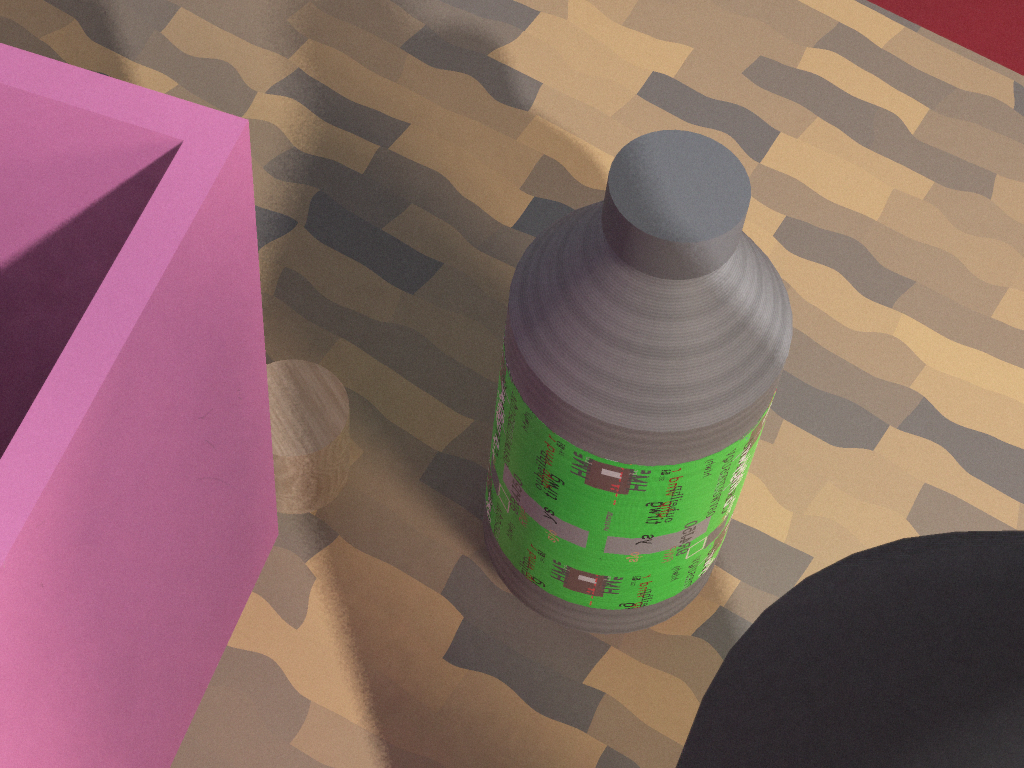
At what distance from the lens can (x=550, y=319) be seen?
1.359ft

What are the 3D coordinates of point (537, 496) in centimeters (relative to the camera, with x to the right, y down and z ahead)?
(0.6, 2.7, 45.4)

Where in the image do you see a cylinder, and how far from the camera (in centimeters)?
[307,435], 48.9 centimeters

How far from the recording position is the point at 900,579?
0.22 meters

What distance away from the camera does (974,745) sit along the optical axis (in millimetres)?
190

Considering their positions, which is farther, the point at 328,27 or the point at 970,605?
the point at 328,27

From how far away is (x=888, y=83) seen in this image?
0.61 meters

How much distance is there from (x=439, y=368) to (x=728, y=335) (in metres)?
0.15

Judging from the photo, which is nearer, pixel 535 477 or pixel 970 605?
pixel 970 605

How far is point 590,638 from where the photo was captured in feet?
1.63

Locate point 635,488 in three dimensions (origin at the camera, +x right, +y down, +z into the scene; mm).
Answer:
(28, 24, 433)

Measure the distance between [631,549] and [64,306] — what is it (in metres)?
0.15

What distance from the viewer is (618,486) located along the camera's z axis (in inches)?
17.03

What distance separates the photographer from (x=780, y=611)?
0.24 m

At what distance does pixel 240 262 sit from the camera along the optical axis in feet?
1.28

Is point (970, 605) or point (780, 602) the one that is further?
point (780, 602)

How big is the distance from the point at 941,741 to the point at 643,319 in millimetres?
214

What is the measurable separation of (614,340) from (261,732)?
14.8 centimetres
